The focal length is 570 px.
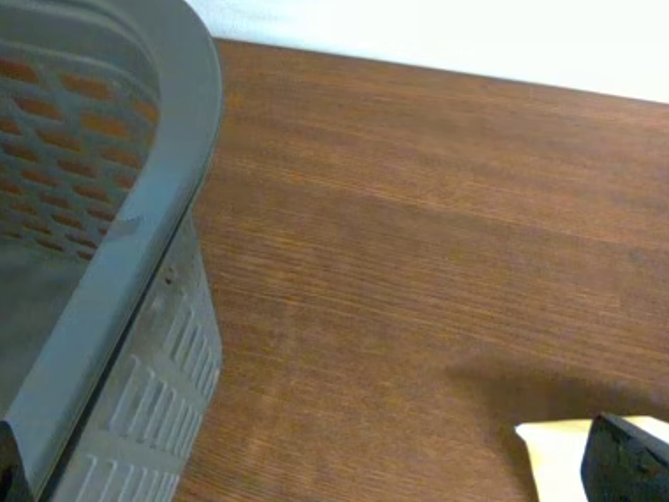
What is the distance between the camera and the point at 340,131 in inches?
20.29

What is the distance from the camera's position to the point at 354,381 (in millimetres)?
416

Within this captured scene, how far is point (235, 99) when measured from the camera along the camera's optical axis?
53.6 cm

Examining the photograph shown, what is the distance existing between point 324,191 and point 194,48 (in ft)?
1.025

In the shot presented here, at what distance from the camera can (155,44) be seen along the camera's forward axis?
0.180 metres

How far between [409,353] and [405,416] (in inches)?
1.81

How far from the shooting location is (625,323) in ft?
1.410

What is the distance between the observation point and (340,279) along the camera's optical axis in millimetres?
452

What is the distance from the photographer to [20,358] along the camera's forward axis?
1.340ft

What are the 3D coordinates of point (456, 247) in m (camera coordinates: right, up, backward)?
(0.097, 0.003, -0.461)

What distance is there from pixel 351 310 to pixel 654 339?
0.220m

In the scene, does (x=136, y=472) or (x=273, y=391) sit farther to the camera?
(x=273, y=391)

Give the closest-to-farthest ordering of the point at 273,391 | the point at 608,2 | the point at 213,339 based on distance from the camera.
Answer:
the point at 213,339
the point at 273,391
the point at 608,2

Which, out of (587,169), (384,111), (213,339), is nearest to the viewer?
(213,339)

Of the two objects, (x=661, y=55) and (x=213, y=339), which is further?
(x=661, y=55)

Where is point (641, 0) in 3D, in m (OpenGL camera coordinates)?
(0.231, 0.189, -0.440)

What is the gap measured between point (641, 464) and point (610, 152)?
46.9cm

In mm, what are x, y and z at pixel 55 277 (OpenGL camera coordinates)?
(-219, -21, -436)

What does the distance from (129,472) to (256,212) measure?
0.264m

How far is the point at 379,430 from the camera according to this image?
0.400m

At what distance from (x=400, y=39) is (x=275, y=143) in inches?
5.95

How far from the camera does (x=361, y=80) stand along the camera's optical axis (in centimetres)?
54.0

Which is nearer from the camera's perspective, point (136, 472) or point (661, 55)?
point (136, 472)
